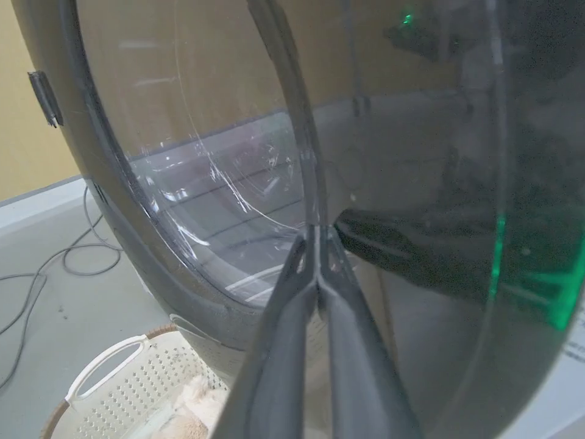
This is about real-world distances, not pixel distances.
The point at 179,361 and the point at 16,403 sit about 32.2 centimeters from each other.
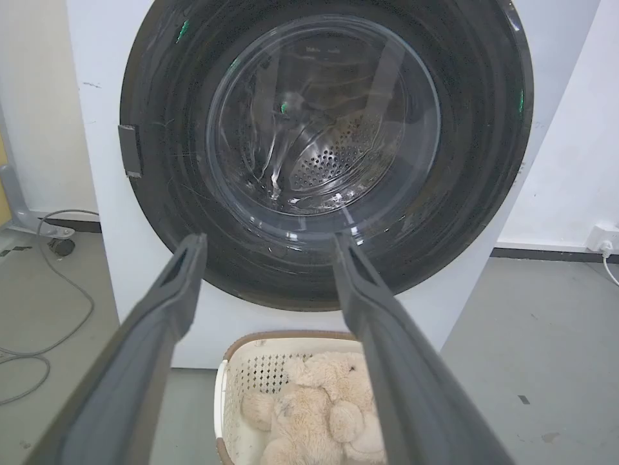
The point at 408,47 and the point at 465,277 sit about 37.7 centimeters from each other.
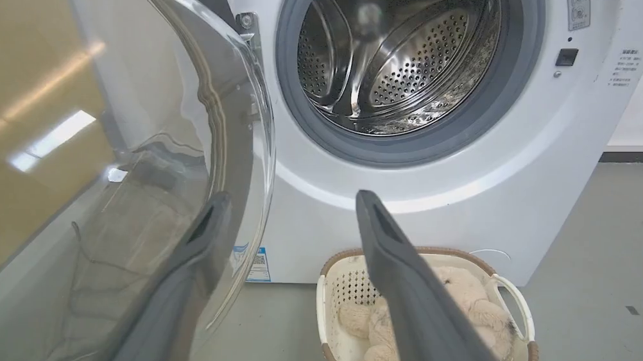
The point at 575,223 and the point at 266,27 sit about 92.6 centimeters from each other.
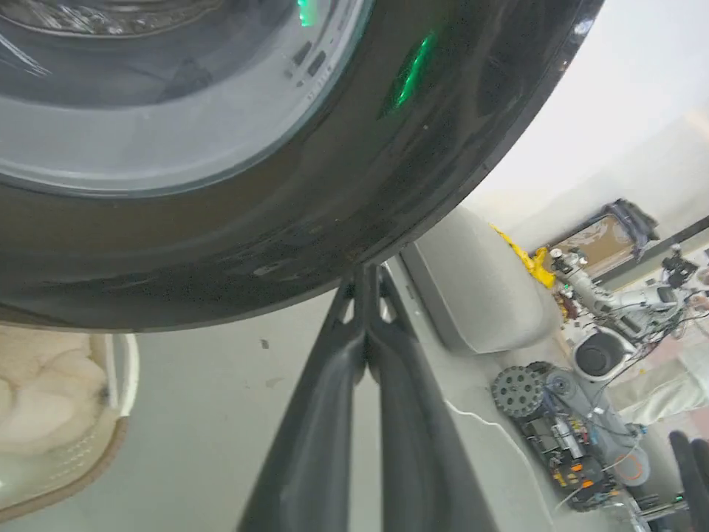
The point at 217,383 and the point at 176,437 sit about 11.1 centimeters from each other.
